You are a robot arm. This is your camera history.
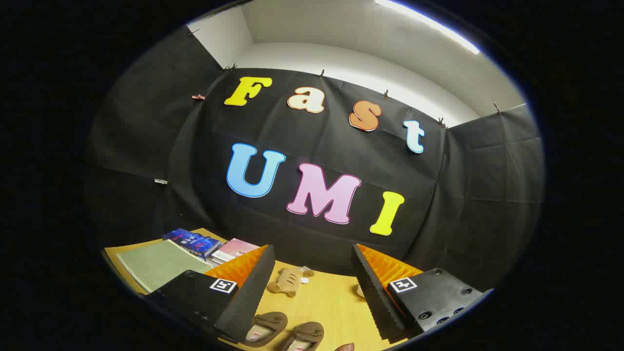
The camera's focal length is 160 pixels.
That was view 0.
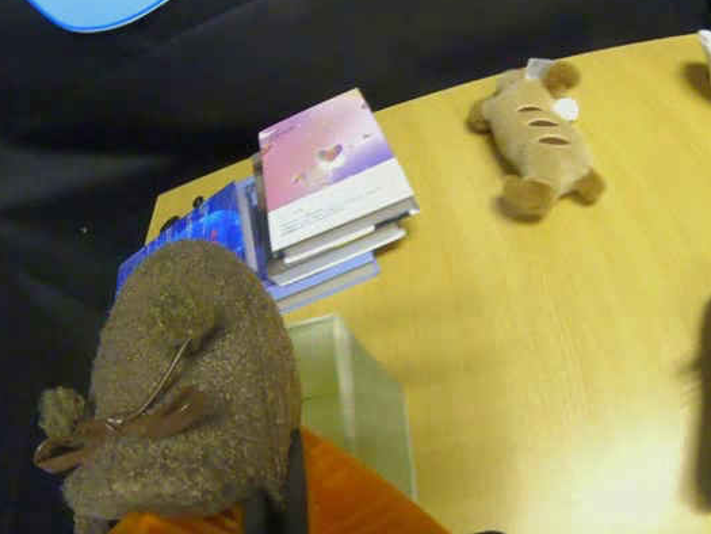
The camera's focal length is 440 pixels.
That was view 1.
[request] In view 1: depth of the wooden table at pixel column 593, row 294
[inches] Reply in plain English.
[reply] Along the camera's viewing axis, the wooden table at pixel column 593, row 294 is 15.6 inches out.
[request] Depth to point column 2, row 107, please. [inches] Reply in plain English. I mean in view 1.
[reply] Along the camera's viewing axis, point column 2, row 107 is 22.4 inches out.
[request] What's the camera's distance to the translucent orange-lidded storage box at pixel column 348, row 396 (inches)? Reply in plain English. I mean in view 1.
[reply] The scene depth at the translucent orange-lidded storage box at pixel column 348, row 396 is 9.9 inches.
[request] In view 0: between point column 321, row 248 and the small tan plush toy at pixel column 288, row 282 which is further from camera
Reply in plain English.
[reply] Comparing the small tan plush toy at pixel column 288, row 282 and point column 321, row 248, the more distant object is point column 321, row 248.
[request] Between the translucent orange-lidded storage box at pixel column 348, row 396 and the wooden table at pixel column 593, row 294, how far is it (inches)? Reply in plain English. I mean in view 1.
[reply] From the wooden table at pixel column 593, row 294 to the translucent orange-lidded storage box at pixel column 348, row 396 it is 11.2 inches.
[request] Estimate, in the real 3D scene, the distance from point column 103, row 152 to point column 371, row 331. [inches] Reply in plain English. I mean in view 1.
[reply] Point column 103, row 152 and point column 371, row 331 are 25.2 inches apart.
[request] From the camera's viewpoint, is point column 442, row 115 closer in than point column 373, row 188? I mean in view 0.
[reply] no
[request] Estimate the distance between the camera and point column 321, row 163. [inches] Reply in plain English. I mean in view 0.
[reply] The distance between the lens and point column 321, row 163 is 34.8 inches.
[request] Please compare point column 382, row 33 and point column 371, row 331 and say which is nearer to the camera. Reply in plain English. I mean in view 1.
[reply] Looking at point column 382, row 33 and point column 371, row 331, what sits nearer the lens is point column 371, row 331.
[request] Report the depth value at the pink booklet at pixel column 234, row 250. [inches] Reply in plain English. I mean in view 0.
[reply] From where the picture was taken, the pink booklet at pixel column 234, row 250 is about 22.5 inches away.
